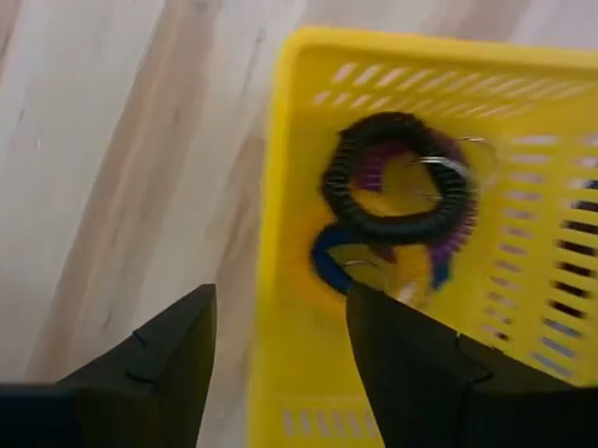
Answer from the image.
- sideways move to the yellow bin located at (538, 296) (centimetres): 9.6 right
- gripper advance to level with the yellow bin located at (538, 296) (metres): 0.032
